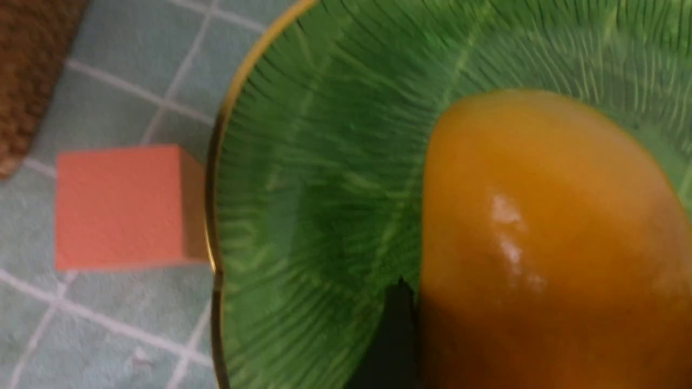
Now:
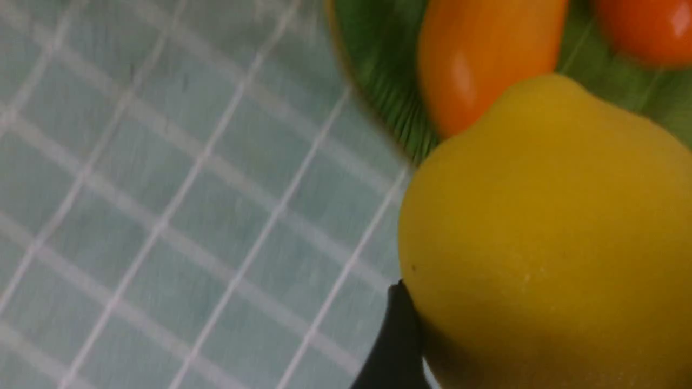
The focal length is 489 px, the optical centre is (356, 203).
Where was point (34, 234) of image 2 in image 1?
out of view
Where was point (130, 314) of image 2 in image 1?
out of view
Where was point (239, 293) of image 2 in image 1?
out of view
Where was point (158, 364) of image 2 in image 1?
out of view
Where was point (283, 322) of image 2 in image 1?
out of view
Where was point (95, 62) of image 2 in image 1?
out of view
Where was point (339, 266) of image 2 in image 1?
out of view
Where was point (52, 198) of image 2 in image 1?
out of view
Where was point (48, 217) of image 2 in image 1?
out of view
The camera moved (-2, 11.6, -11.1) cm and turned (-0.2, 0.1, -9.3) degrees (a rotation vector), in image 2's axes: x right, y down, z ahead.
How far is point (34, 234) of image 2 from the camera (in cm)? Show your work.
Same point in image 1: out of view, so can't triangulate
Depth by eye ≈ 26.6 cm
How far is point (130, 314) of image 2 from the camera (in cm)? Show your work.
Same point in image 1: out of view, so can't triangulate
Depth by eye ≈ 26.6 cm
